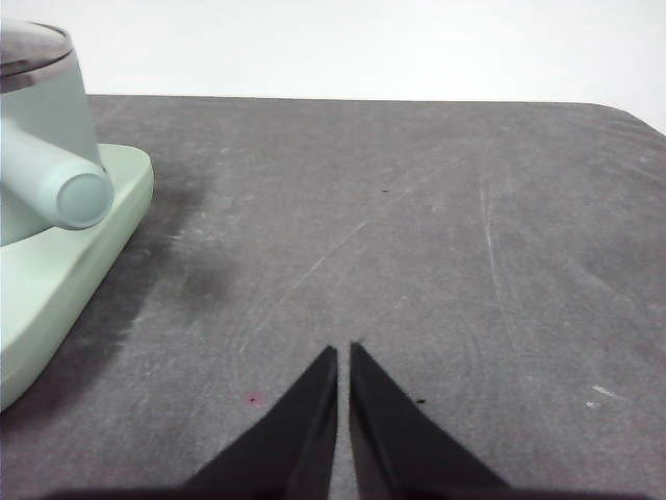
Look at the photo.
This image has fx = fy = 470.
For this image, determine the depth of the surface at (152, 296). (in metres) Round it. -> 0.31 m
ok so the surface at (307, 335) and the surface at (286, 185), which one is further away from the camera in this shot -> the surface at (286, 185)
For the surface at (419, 155) and the surface at (304, 216), how much farther from the camera is the first? (in metres) Round it. -> 0.12 m
I need to know which is nearer the camera, the surface at (279, 16) or the surface at (65, 434). -> the surface at (65, 434)
I want to know how far the surface at (279, 16) is from the surface at (286, 185). (in metres) Round it. -> 0.31 m
Determine the distance from the surface at (152, 296) to the surface at (307, 335). (in metres) Round it. -> 0.11 m
